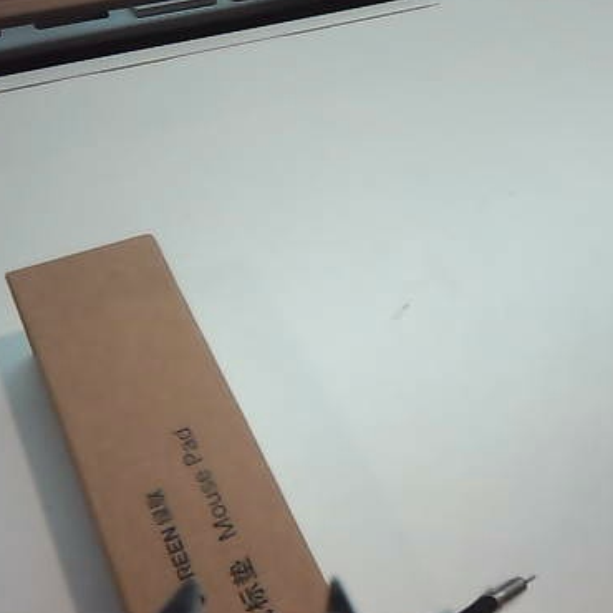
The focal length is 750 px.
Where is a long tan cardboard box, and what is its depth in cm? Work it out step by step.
Pixel: (184, 497)
Endpoints: (93, 512), (259, 451)
Apparent size = √((259 − 93)² + (512 − 451)²) = 177 px
Physical size ≈ 6.4 cm
Depth = focal length × physical size / apparent size = 750 × 6.4 / 177 = 27.1 cm
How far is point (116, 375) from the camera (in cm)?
30.6
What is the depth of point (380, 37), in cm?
59.0
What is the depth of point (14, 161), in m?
0.46
